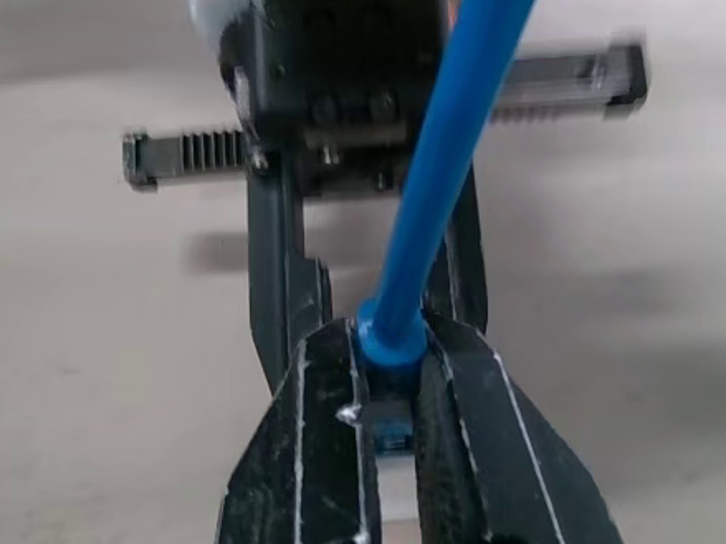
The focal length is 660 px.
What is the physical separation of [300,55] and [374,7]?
1.4 centimetres

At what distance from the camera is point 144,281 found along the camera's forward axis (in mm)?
155

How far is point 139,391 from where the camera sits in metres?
0.141

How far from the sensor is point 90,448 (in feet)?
0.440

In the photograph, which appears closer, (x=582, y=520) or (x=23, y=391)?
(x=582, y=520)

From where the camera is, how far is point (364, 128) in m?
0.114

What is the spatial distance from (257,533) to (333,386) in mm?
19

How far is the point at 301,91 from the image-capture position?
0.108 m

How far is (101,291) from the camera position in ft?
0.506

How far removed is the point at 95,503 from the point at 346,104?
0.093 metres

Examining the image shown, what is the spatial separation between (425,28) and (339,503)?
3.08 inches

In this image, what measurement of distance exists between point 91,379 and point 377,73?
3.61 inches

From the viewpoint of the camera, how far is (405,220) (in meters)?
0.067

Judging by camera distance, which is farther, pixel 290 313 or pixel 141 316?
pixel 141 316

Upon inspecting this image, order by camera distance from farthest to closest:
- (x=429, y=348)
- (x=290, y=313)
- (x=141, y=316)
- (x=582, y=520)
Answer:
(x=141, y=316) > (x=290, y=313) > (x=429, y=348) > (x=582, y=520)

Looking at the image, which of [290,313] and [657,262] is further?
[657,262]

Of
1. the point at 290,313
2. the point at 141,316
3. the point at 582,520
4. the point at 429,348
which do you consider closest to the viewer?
the point at 582,520

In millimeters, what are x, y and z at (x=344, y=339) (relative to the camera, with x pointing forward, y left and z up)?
(83, 2, -9)

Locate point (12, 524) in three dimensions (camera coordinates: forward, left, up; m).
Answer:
(0.126, 0.070, -0.051)

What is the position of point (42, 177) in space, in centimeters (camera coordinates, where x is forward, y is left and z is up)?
(17.4, 8.9, 2.6)

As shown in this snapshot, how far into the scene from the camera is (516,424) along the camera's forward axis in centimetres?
6.9

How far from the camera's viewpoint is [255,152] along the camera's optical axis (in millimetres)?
120
